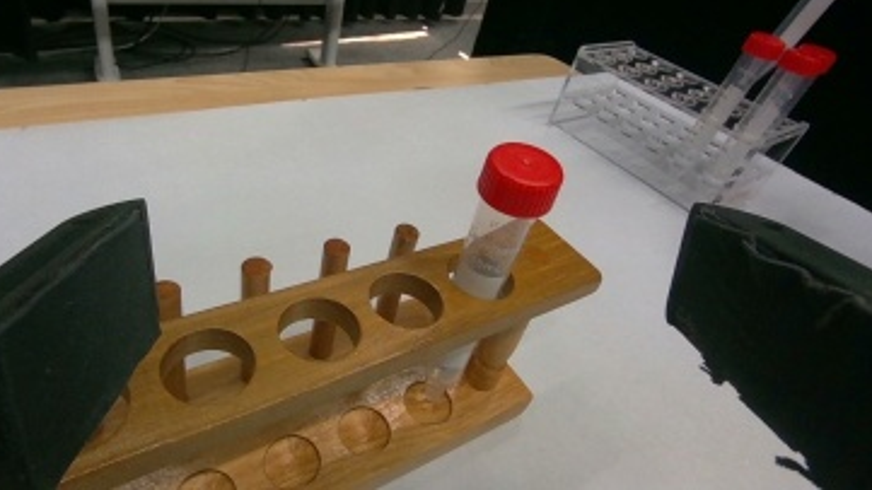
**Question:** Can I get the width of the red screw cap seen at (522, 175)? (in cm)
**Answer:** 2.0

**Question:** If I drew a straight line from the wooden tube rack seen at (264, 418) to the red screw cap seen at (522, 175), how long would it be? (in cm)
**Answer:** 8.9

